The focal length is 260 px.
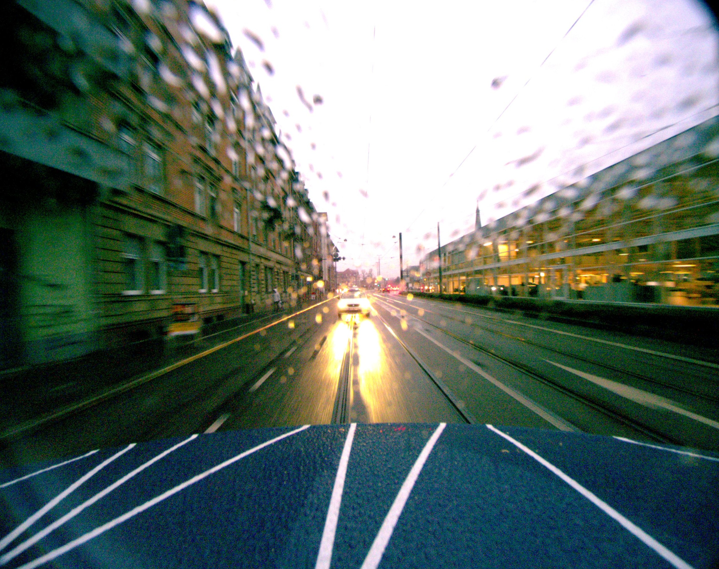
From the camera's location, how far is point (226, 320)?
1370 cm

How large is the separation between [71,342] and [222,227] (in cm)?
895

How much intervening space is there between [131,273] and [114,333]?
2377 mm

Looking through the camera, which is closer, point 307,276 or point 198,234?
point 198,234

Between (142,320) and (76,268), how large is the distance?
2.46 m

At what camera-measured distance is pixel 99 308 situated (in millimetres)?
7003

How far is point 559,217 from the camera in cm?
1866

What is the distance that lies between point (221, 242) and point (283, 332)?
20.5 ft

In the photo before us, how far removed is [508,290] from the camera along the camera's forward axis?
26.9 metres

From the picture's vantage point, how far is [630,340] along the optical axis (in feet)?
24.4

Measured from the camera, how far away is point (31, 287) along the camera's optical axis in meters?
5.53

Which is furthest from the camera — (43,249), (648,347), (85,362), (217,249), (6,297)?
(217,249)

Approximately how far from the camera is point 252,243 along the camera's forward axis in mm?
17947

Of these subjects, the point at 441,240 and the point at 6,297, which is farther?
the point at 441,240

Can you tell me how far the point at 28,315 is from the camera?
5.45m

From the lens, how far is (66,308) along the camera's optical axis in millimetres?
6187

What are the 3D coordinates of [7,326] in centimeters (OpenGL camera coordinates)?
(-720, -85, -524)

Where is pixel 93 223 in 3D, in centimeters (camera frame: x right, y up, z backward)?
(-713, 163, -698)

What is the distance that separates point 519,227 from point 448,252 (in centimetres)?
1607

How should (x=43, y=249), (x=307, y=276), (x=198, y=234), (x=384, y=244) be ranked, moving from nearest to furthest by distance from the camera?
(x=43, y=249) → (x=198, y=234) → (x=384, y=244) → (x=307, y=276)

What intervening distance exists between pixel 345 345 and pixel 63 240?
7402 millimetres

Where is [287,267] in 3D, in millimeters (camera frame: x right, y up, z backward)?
(-7376, 1726, -27057)

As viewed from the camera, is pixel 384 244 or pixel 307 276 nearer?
pixel 384 244
